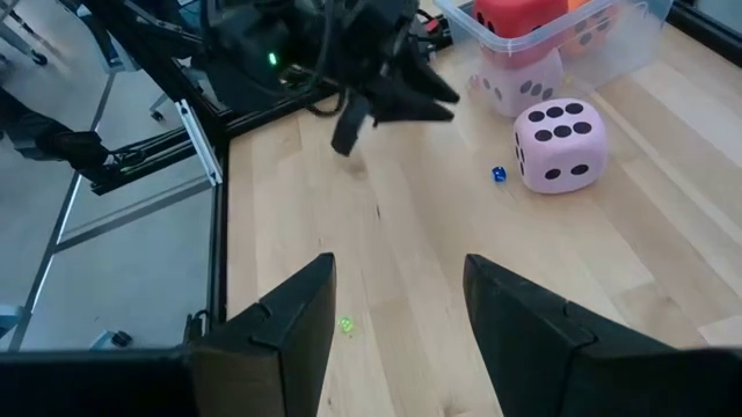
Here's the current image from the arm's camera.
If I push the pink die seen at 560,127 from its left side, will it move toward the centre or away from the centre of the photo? Away from the centre
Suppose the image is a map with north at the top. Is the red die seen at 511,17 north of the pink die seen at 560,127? Yes
